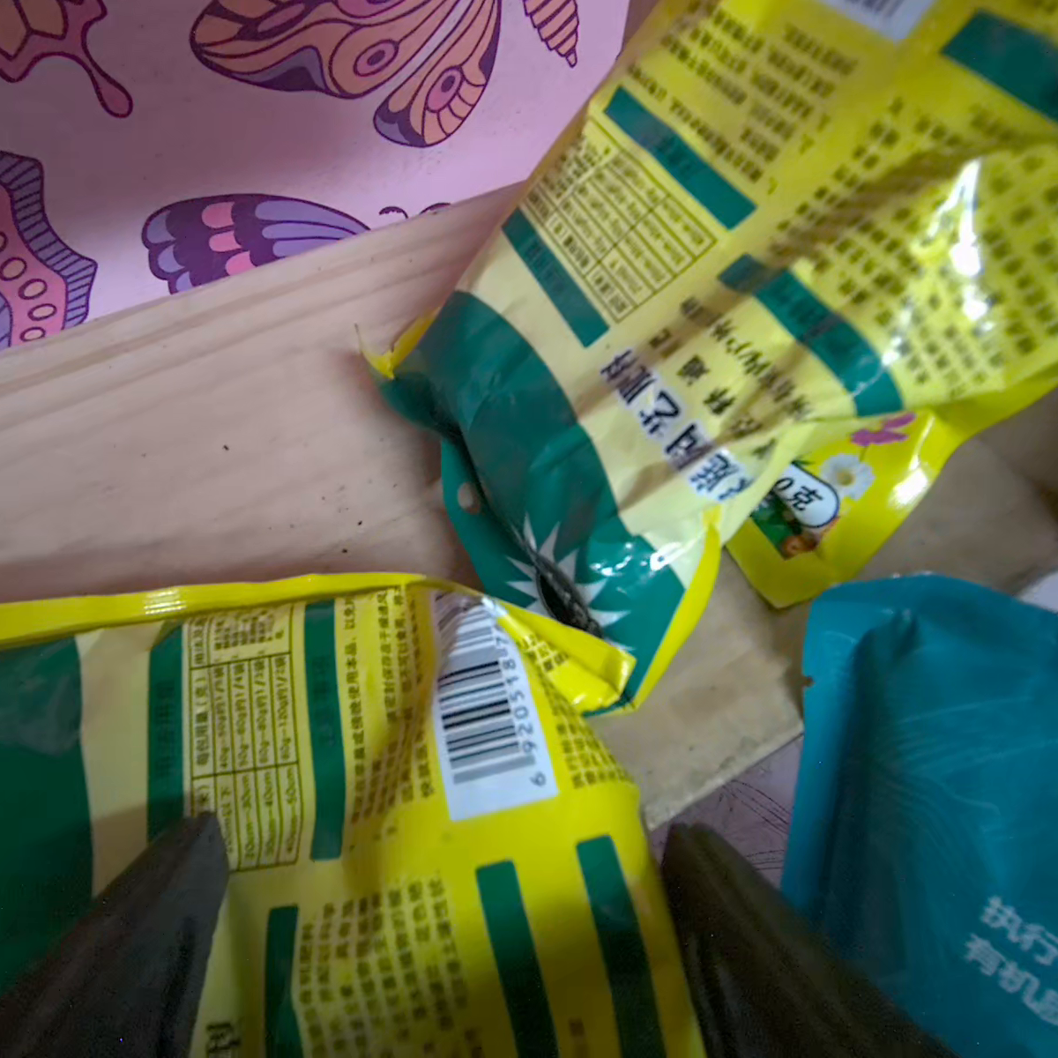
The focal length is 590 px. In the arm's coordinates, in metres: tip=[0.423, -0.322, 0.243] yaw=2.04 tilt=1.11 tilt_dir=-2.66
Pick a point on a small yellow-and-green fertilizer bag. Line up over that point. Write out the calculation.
Small yellow-and-green fertilizer bag: at (264, 778)
Spot straight below the gripper: (443, 853)
Error right in the picture ≈ -0.029 m
Error up in the picture ≈ 0.009 m
Picture right, in the arm's axes = (cos(yaw), sin(yaw)) = (cos(2.04), sin(2.04)) = (-0.452, 0.892)
Picture up, in the arm's axes = (-sin(yaw), cos(yaw)) = (-0.892, -0.452)
Move = error right × picture right + error up × picture up = -0.029 × (-0.452, 0.892) + 0.009 × (-0.892, -0.452) = (0.005, -0.030) m
New position = tip + move = (0.423, -0.322) + (0.005, -0.030) = (0.428, -0.352) m
Length of the move = √(0.005² + (-0.030)²) = 0.030 m
Lined up to begin with (within 0.02 m)? 0.030 ≥ 0.02, so no
